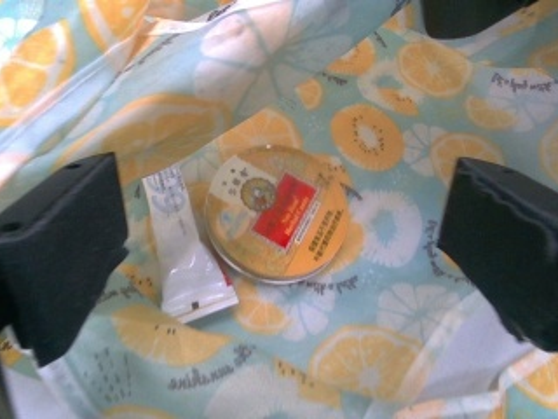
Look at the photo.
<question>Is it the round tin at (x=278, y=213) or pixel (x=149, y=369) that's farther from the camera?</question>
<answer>The round tin at (x=278, y=213)</answer>
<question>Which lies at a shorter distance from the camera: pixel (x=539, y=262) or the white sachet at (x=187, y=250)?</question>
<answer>Pixel (x=539, y=262)</answer>
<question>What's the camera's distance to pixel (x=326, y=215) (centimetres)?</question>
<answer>19cm</answer>
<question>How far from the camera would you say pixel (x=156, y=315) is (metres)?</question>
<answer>0.14m</answer>
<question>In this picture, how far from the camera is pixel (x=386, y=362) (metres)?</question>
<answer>0.19m</answer>
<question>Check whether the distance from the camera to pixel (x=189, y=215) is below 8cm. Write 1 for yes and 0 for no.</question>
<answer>0</answer>
